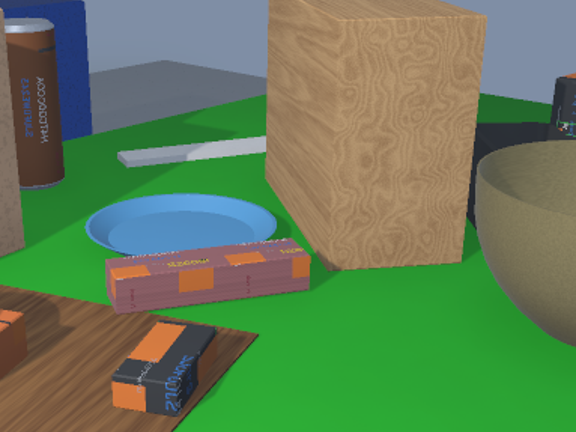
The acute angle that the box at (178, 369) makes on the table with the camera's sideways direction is 77°.
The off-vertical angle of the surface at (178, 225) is 90°.
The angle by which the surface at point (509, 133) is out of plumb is 0°.
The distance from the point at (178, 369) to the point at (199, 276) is 0.115 metres.
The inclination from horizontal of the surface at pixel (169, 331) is 0°.
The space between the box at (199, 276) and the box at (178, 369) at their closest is 0.049 metres.
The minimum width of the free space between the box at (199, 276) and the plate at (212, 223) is 0.017 metres.
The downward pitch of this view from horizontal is 19°.
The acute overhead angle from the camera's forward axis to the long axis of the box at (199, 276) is 69°.
